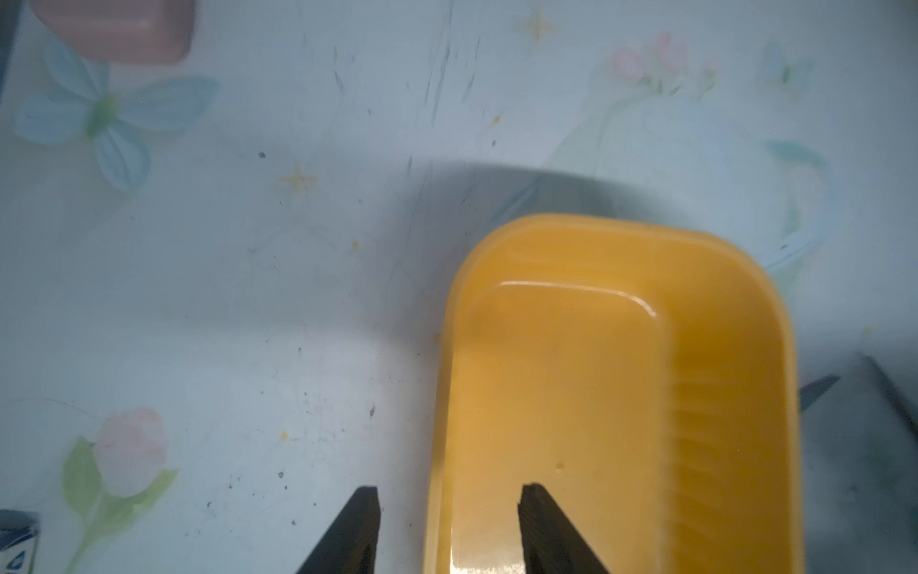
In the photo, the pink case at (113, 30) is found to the left of the gripper.
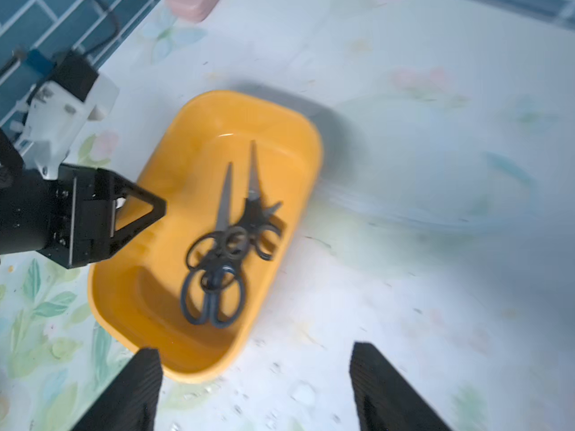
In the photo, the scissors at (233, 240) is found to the left of the gripper.
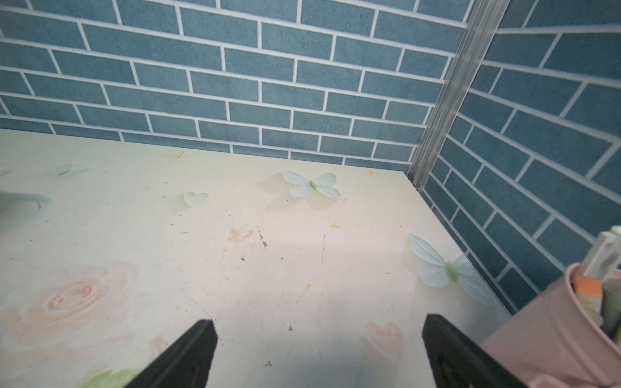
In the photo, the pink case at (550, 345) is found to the right of the gripper.
